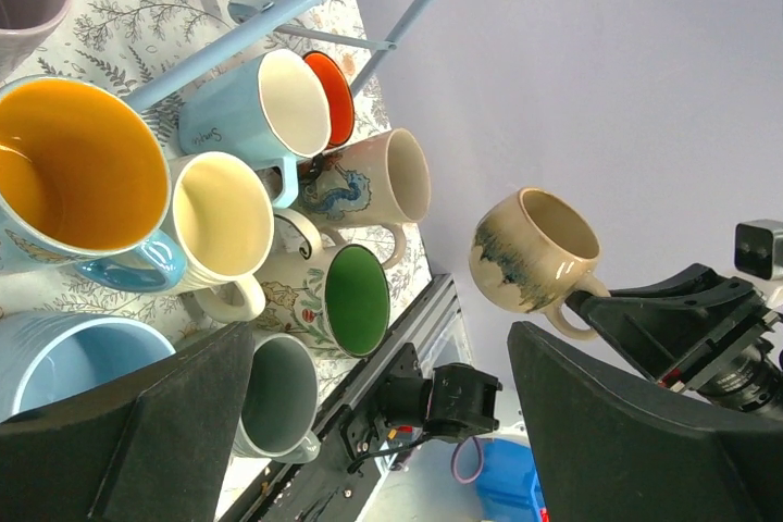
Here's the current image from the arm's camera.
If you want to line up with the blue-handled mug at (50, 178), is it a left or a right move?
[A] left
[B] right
A
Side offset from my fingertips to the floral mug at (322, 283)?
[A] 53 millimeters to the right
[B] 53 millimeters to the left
B
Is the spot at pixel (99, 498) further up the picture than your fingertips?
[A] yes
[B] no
B
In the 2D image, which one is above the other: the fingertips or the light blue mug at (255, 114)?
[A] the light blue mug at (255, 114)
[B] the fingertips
A
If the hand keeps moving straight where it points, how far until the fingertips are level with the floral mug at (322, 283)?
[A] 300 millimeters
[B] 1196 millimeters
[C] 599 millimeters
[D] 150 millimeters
D
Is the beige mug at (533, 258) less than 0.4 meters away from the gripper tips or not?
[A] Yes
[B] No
A
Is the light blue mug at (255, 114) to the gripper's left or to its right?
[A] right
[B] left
B
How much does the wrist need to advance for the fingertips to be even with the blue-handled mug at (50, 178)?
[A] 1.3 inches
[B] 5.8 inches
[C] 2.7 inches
B
